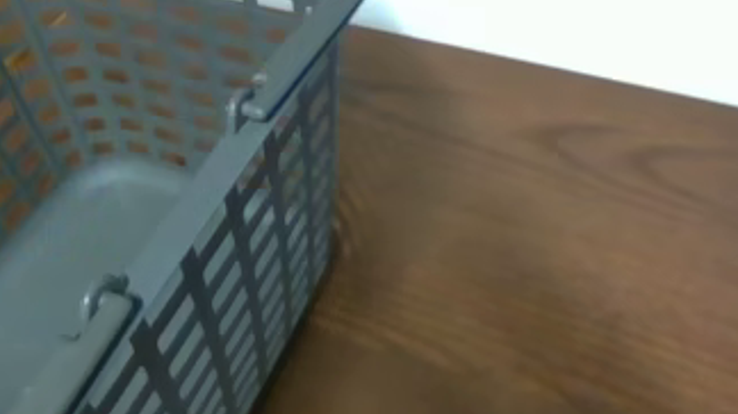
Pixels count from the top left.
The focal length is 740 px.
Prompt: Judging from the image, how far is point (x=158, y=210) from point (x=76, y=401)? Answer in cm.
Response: That's roughly 39.2 cm.

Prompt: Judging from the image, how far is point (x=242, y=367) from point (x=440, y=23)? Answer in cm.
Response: That's roughly 45.4 cm.

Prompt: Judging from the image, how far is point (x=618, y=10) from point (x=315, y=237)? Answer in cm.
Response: That's roughly 38.1 cm.

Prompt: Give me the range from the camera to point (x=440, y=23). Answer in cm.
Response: It's 74.9 cm away.

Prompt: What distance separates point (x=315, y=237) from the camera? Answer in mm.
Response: Close to 471 mm.

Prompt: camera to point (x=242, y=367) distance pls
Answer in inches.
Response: Around 16.4 in.

